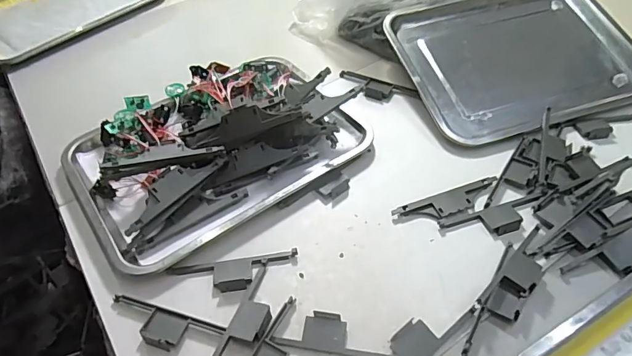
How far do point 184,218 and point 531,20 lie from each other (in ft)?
2.110

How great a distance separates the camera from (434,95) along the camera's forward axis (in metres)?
0.636

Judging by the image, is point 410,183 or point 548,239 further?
point 410,183

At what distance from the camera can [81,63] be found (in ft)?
2.501

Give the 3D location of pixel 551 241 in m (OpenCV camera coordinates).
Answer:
(0.254, 0.068, 0.479)

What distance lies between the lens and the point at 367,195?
21.34 inches

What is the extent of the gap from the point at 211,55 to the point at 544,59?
21.71 inches

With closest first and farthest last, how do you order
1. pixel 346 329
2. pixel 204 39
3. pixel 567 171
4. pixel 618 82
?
pixel 346 329, pixel 567 171, pixel 618 82, pixel 204 39

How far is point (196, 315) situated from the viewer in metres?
0.440

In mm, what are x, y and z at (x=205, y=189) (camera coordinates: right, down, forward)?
(-136, 14, 548)

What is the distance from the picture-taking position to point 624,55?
2.218 feet

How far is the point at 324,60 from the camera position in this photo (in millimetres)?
736

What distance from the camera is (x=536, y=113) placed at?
61.5 cm

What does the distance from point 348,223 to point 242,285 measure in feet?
0.455

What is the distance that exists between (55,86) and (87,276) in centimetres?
38.7

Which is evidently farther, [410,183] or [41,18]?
[41,18]

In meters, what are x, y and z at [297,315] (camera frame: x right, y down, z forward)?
(-0.018, 0.136, 0.441)

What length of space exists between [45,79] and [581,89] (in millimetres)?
837

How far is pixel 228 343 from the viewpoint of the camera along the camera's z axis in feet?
1.382

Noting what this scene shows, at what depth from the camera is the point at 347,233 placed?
1.661ft

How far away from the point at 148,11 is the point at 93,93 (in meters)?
0.252

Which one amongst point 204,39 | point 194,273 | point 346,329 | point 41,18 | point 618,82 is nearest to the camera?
point 346,329

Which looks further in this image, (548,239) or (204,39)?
(204,39)
